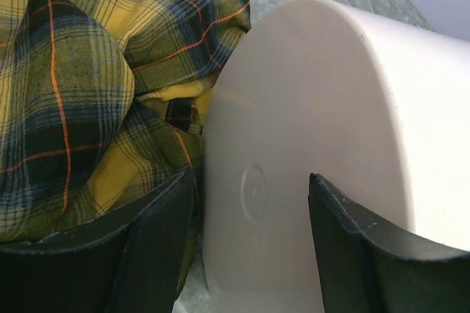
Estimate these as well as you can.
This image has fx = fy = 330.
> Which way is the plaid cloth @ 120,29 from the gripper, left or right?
left
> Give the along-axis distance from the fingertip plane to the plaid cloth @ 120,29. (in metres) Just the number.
0.13
